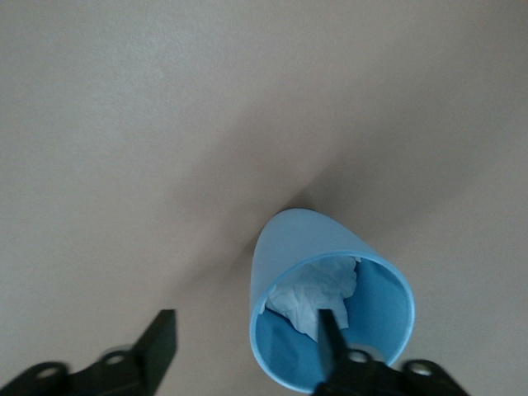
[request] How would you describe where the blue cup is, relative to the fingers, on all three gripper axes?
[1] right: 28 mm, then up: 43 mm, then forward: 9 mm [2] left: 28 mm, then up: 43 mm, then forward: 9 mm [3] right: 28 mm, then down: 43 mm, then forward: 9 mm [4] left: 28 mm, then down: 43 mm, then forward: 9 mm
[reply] [1]
